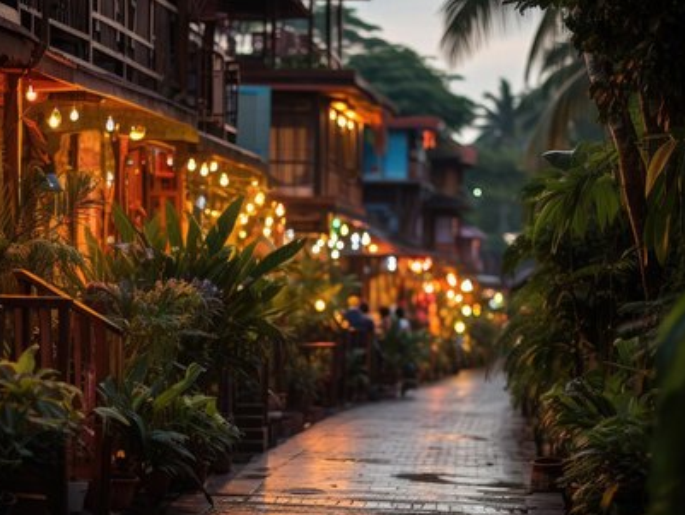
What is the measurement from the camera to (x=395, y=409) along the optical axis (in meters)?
31.2

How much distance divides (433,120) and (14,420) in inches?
1945

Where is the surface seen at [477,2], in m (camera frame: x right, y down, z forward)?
(2.51, -4.74, 34.08)

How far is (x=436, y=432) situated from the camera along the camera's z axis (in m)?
25.5

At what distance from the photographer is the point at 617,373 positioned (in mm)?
14653

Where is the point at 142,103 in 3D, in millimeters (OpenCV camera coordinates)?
(-2187, -1683, 19927)

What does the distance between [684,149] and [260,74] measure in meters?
30.5

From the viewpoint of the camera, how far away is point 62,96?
64.6 ft

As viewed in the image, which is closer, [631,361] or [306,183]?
[631,361]

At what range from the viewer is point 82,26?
62.4 feet

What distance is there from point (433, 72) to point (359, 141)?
87.6 feet

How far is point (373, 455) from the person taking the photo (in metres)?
20.8

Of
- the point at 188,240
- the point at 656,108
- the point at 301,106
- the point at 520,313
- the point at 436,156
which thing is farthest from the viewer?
the point at 436,156

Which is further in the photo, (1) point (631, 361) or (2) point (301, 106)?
(2) point (301, 106)

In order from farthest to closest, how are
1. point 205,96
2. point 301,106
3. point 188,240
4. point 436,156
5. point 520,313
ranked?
point 436,156
point 301,106
point 205,96
point 520,313
point 188,240

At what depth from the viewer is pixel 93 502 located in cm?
1340

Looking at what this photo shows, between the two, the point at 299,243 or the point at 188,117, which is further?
the point at 188,117

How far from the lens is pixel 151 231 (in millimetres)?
17487

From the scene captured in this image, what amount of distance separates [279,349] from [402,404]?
9.78 meters

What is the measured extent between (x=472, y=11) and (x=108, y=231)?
1318 cm

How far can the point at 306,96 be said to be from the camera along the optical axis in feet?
136

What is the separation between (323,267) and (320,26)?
49.8 metres

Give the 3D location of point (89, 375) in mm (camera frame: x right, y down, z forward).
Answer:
(-1945, 907, 13972)
